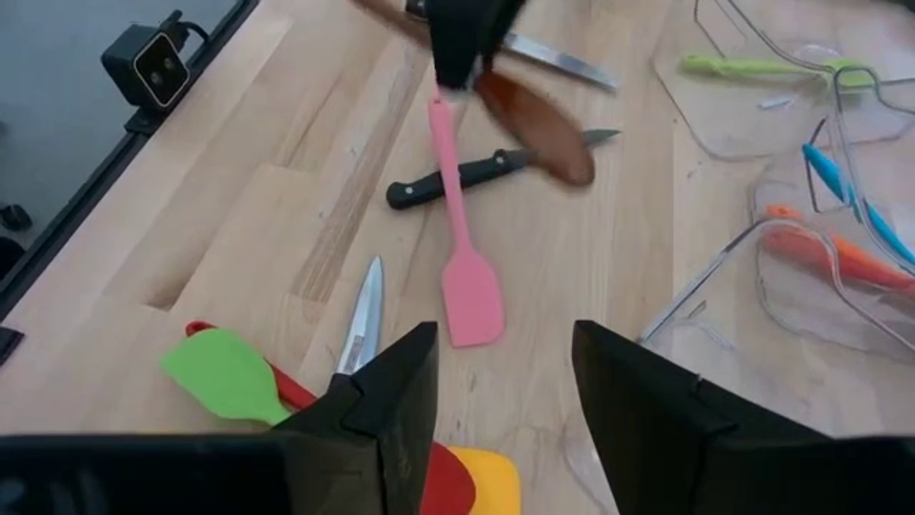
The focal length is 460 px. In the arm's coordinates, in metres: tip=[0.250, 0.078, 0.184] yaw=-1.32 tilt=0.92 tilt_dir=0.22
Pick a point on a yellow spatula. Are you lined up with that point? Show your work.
Yellow spatula: at (479, 491)
Spot straight below the gripper: (464, 458)
Gap right in the picture ≈ 0.010 m
Gap up in the picture ≈ -0.015 m
Picture right, in the arm's axes = (cos(yaw), sin(yaw)) = (cos(-1.32), sin(-1.32)) = (0.248, -0.969)
Picture up, in the arm's axes = (-sin(yaw), cos(yaw)) = (0.969, 0.248)
Move = gap right × picture right + gap up × picture up = 0.010 × (0.248, -0.969) + (-0.015) × (0.969, 0.248) = (-0.012, -0.013) m
Goal = tip + move = (0.250, 0.078) + (-0.012, -0.013) = (0.238, 0.065) m
Length of the move = √((-0.012)² + (-0.013)²) = 0.018 m
Lined up (within 0.02 m)? 0.018 < 0.02, so yes
